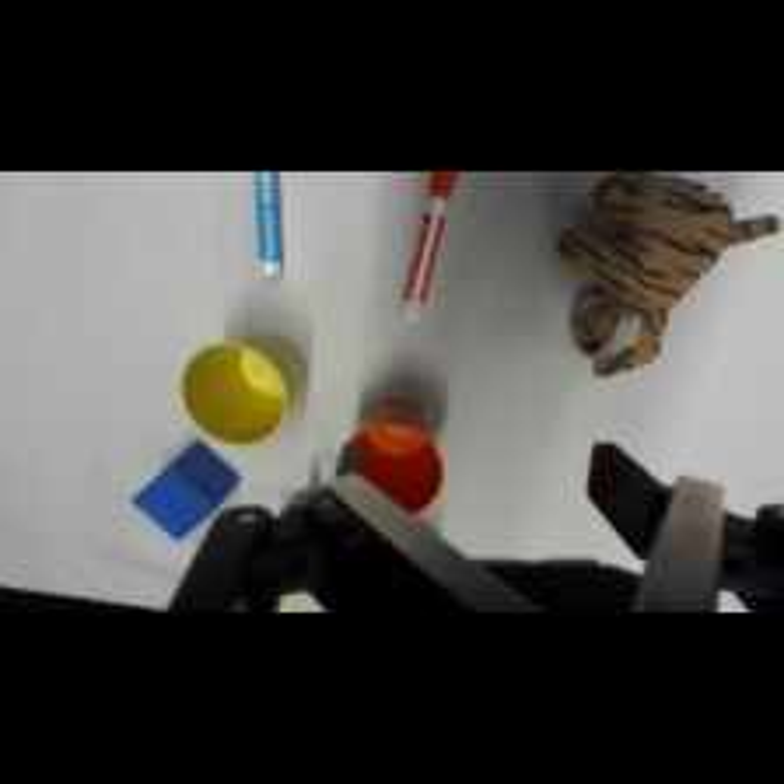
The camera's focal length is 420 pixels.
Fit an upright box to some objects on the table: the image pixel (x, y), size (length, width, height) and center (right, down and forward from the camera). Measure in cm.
- yellow cup: [236, 393]; [8.4, 7.7, 7.8]; [-11.1, -0.6, 34.7] cm
- blue cube: [197, 481]; [6.2, 5.7, 5.1]; [-18.7, 9.0, 39.9] cm

